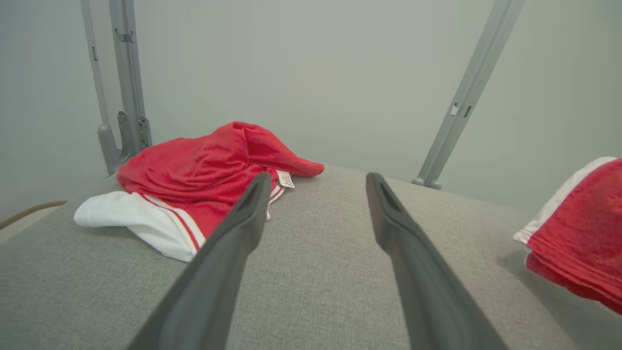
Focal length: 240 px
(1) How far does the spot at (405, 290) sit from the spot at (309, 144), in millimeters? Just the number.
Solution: 737
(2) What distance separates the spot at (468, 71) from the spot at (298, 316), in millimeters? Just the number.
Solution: 739
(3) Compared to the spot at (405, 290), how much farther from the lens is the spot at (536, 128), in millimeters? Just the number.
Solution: 620
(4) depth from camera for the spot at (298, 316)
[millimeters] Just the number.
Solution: 207
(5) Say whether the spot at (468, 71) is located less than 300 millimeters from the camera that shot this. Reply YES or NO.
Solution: NO.
